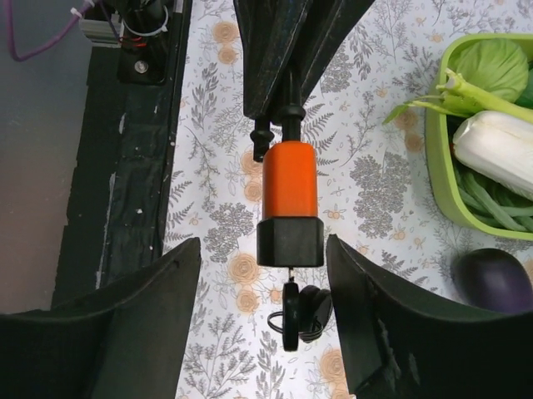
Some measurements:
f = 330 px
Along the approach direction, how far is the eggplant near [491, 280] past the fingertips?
3.8 inches.
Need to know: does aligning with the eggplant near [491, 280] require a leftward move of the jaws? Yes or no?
No.
